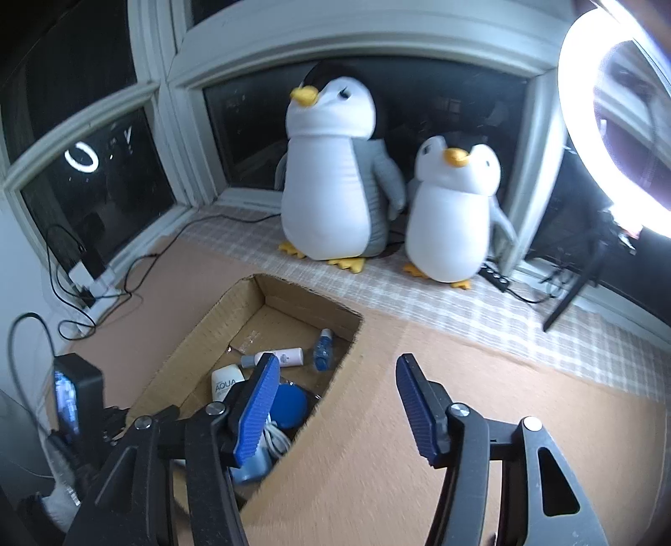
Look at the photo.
Looking through the camera, the spot at pixel (440, 262) is about 0.327 m away.
The spot at pixel (120, 353) appears at a camera distance of 0.315 m.
Seen from the camera, the spot at pixel (313, 292) lies at a depth of 0.288 m.
The camera is separated from the spot at pixel (326, 292) by 0.376 m.
The distance from the spot at pixel (376, 365) to the spot at pixel (368, 410) is 0.057 m.
The camera sees the spot at pixel (501, 403) at a depth of 0.238 m.
The spot at pixel (376, 365) has a depth from the camera of 0.293 m.
